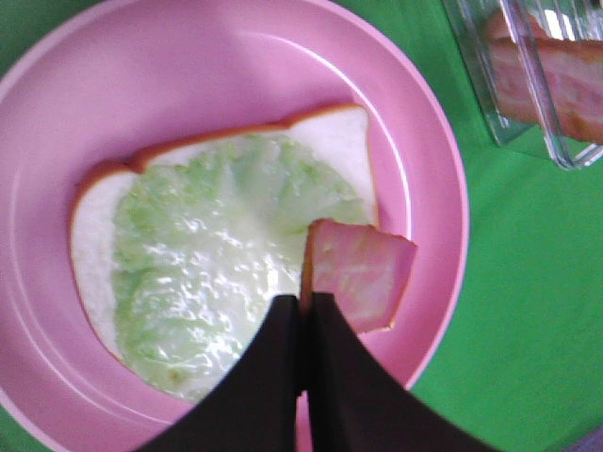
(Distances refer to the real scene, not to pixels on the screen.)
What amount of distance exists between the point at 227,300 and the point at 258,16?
115 mm

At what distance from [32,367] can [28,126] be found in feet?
0.298

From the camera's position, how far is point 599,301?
30.7cm

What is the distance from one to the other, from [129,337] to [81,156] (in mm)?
74

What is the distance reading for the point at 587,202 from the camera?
288mm

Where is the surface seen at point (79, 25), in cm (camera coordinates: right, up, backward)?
(-7.1, 5.8, -15.2)

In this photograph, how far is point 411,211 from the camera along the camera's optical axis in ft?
0.753

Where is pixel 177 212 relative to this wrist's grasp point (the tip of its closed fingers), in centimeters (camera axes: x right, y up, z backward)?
(-4.7, 2.9, -5.9)

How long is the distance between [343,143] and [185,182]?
6.9 cm

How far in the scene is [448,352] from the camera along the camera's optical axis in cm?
27.2

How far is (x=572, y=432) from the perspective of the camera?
1.052ft

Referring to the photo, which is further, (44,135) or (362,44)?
(362,44)

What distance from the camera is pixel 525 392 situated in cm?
29.8

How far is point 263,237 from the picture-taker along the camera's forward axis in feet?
0.627

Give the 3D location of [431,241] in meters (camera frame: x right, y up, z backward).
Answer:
(0.065, -0.018, -0.230)

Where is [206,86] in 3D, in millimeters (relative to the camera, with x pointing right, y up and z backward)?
(-38, 49, -192)

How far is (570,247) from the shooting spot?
290mm

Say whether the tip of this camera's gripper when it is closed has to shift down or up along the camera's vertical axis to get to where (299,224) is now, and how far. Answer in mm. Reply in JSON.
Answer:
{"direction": "up", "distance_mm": 24}

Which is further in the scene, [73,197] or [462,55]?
[462,55]

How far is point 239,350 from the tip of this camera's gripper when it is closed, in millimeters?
89

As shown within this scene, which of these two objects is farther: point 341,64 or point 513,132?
point 513,132

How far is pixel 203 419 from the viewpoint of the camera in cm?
6.7

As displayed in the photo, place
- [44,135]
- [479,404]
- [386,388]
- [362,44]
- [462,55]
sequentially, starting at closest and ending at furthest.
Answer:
[386,388] → [44,135] → [362,44] → [462,55] → [479,404]

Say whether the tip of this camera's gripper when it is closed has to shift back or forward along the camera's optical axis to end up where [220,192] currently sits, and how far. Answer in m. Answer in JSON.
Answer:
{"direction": "forward", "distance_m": 0.062}

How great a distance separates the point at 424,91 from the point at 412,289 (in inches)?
3.86

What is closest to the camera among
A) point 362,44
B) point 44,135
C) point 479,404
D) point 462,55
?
point 44,135

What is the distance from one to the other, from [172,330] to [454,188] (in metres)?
0.140
